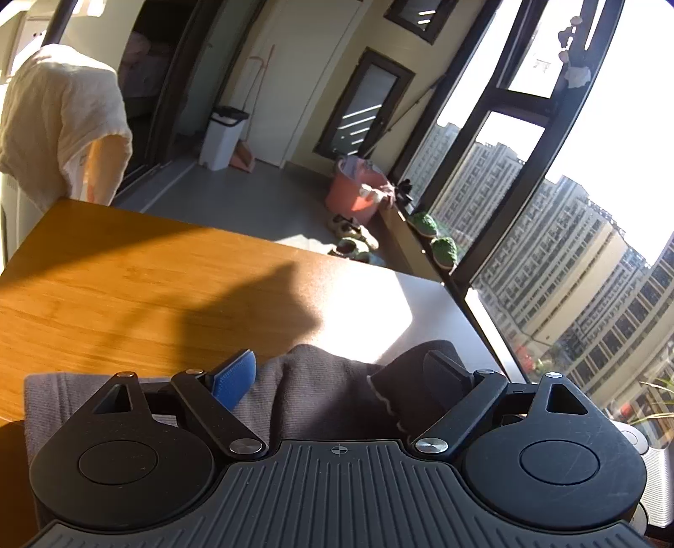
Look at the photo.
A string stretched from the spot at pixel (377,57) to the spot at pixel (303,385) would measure 2544 mm.
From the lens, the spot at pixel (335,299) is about 361 mm away.
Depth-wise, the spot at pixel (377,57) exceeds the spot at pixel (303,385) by 1779 mm.
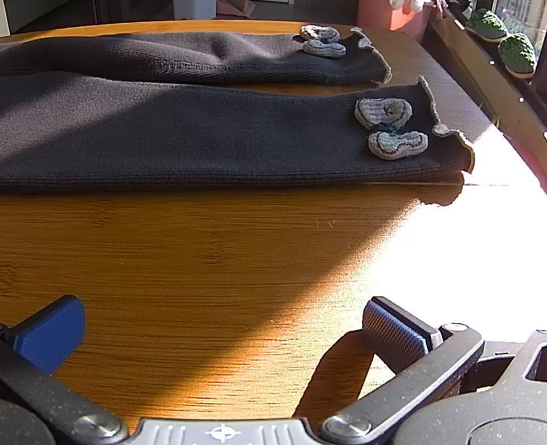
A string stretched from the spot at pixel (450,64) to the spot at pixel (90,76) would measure 1753 mm.
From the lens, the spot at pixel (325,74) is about 298 mm away.
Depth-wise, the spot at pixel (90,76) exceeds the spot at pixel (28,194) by 77 mm.
